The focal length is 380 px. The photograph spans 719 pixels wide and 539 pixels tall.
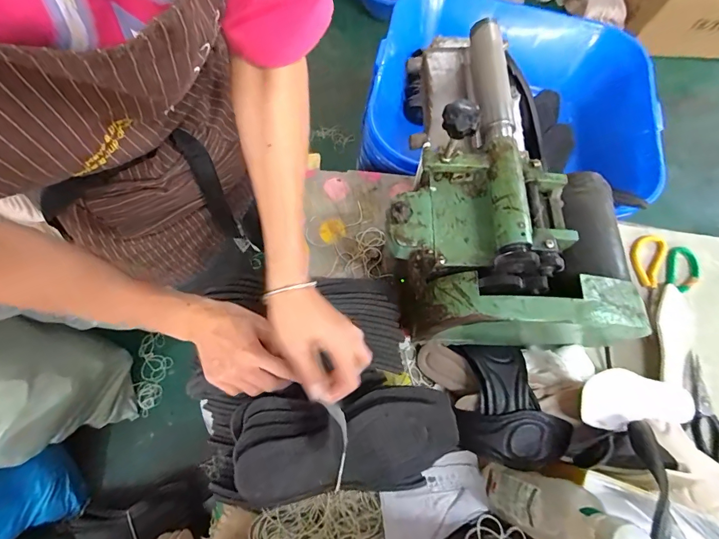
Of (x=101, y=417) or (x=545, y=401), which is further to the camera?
(x=101, y=417)

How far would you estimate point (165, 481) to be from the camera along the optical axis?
3.573 feet

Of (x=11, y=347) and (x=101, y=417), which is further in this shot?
(x=101, y=417)

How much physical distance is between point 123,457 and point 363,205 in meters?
1.089

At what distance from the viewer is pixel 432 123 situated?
0.488 metres

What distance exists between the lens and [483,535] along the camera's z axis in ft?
1.553

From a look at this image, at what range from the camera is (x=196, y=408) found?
115.7 cm

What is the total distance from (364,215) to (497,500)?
1.514 ft

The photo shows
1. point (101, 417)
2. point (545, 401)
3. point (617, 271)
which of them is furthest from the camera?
point (101, 417)

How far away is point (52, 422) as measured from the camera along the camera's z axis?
2.738 feet

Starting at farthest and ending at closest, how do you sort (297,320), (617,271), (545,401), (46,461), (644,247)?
(46,461) > (644,247) > (545,401) > (617,271) > (297,320)

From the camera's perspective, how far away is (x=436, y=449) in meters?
0.434

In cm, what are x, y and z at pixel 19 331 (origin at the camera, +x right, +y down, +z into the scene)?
(-72.6, 13.3, 75.7)

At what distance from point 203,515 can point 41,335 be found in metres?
0.657

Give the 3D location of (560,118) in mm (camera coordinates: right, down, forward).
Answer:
(518, -389, 1016)

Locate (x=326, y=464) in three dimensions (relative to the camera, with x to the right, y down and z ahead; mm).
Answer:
(-38, 220, 417)

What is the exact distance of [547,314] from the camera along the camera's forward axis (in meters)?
0.398

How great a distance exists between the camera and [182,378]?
1187 millimetres

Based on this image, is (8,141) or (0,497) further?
(0,497)

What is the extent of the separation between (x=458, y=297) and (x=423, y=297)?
55 millimetres

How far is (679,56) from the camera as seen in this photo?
184.9 centimetres

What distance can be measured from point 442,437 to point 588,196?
1.143 ft

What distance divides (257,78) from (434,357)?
17.29 inches
